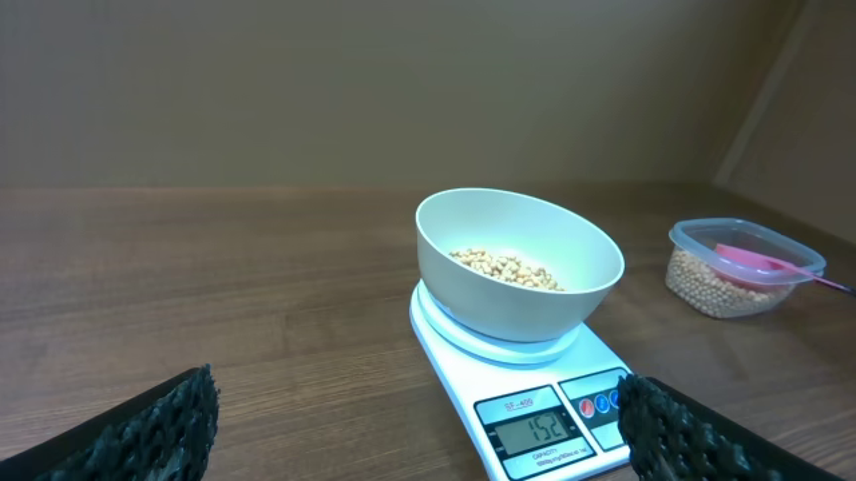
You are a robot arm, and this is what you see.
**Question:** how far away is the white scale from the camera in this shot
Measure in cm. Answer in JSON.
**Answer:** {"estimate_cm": 31.1}

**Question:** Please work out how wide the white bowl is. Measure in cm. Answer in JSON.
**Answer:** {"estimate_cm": 13.3}

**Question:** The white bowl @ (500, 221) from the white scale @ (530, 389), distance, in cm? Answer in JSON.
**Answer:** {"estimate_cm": 17.0}

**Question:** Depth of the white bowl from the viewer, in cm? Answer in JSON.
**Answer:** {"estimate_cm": 42.5}

